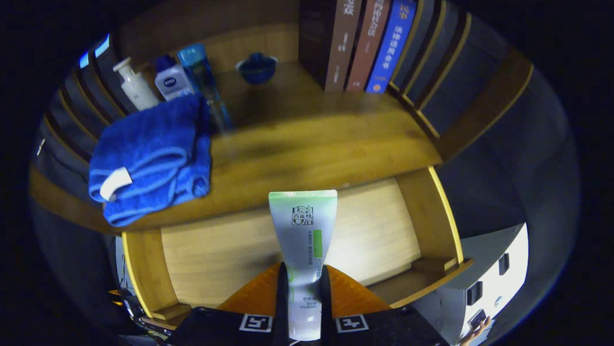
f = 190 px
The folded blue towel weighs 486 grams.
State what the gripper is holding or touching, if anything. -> The gripper is holding a white and green squeeze tube.
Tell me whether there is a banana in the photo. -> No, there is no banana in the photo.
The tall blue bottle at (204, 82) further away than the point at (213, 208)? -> yep
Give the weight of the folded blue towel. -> 486 grams
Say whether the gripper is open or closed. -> Closed around an object
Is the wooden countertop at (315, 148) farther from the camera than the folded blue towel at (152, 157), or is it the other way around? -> the wooden countertop
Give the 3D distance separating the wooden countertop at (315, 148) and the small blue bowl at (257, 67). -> 19.5 centimeters
